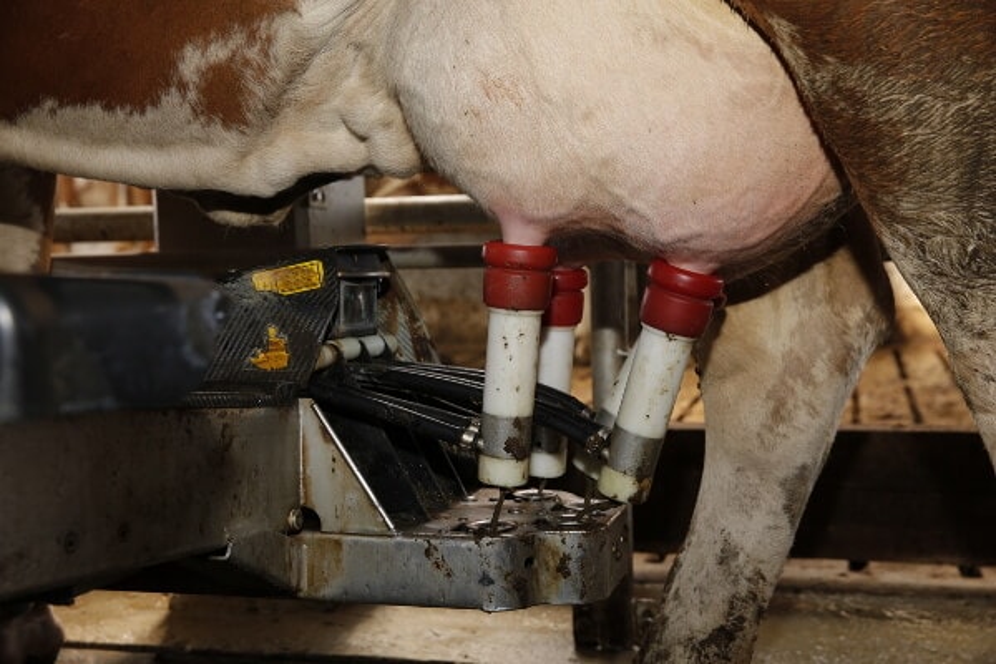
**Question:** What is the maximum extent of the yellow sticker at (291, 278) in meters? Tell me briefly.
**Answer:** 0.06 m.

